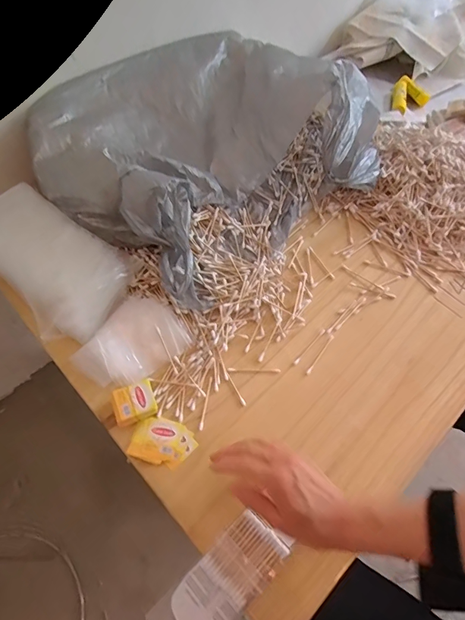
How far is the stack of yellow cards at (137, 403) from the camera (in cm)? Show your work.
Endpoints: (113, 410), (154, 396)
Actual size ≈ 5.4 cm
Size in the image = √((154 - 113)² + (410 - 396)²) = 43 px
Focal length ≈ 390 px
Depth = focal length · actual size / size in the image = 390 · 5.4 / 43 = 49.0 cm
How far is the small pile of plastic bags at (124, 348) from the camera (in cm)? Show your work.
Endpoints: (95, 382), (170, 307)
Actual size ≈ 14.3 cm
Size in the image = √((170 - 95)² + (382 - 307)²) = 106 px
Depth = focal length · actual size / size in the image = 390 · 14.3 / 106 = 52.6 cm
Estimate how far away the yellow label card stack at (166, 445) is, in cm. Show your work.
Endpoints: (135, 427), (195, 449)
Actual size ≈ 7.7 cm
Size in the image = √((195 - 135)² + (449 - 427)²) = 64 px
Depth = focal length · actual size / size in the image = 390 · 7.7 / 64 = 46.9 cm
